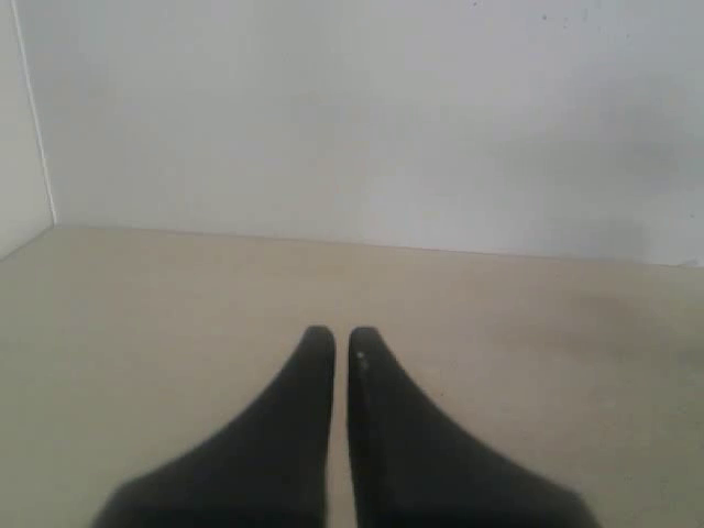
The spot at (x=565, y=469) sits 0.353 m from the camera.
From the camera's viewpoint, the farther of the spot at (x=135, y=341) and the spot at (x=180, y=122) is the spot at (x=180, y=122).
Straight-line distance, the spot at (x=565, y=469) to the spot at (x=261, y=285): 0.318 m.
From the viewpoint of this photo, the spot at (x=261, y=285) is 0.548 m away.
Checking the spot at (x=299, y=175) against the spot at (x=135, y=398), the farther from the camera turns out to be the spot at (x=299, y=175).
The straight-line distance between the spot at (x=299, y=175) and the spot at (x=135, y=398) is 0.296 m.
